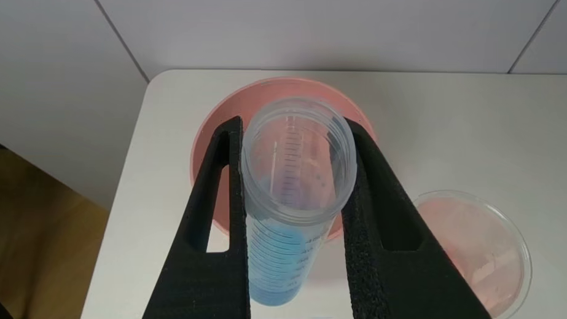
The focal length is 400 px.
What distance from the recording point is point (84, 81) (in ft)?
1.630

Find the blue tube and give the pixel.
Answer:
(285, 214)

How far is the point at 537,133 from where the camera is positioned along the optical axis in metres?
0.389

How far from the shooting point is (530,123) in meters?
0.394

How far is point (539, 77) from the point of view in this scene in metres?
0.412

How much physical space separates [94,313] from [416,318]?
36.8cm

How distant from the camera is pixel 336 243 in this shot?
0.366 m

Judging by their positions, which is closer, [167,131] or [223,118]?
[223,118]

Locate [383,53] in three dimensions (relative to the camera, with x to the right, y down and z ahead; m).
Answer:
(0.100, -0.108, 0.404)

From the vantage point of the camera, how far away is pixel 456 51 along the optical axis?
1.292 feet

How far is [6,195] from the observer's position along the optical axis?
131.8cm

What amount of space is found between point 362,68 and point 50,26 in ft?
1.101

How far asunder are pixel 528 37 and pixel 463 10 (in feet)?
0.245

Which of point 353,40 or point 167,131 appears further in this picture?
point 167,131

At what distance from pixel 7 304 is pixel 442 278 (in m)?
1.449

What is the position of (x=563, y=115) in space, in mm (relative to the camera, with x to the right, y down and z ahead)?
(268, -43, 395)

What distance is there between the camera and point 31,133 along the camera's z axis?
67.2 centimetres

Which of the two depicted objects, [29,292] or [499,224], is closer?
[499,224]
